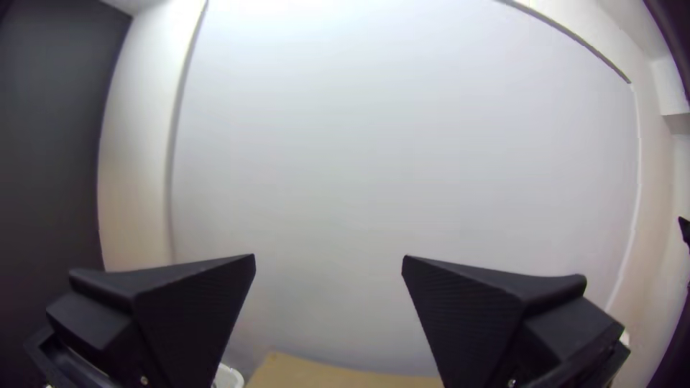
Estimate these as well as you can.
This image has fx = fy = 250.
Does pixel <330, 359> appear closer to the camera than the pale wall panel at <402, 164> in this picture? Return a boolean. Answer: False
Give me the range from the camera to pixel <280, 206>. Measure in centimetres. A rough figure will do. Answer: Approximately 64 cm
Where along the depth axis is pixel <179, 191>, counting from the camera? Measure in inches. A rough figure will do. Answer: Approximately 28 in
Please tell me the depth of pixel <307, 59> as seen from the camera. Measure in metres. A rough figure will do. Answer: Approximately 0.59 m
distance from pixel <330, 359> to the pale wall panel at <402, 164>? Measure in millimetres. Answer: Approximately 632 mm
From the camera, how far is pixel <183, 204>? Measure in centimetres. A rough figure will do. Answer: Approximately 70 cm
